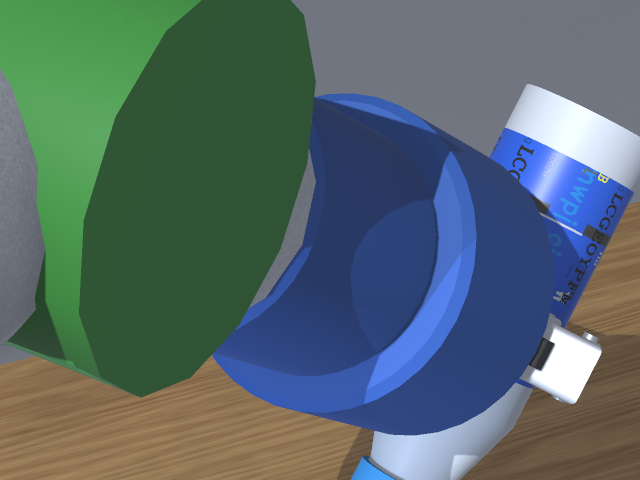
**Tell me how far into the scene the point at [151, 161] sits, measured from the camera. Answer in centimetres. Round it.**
Around 38 cm.

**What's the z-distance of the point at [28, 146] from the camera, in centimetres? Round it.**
37 cm, roughly.

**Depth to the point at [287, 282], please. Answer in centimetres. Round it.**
Estimated at 47 cm.

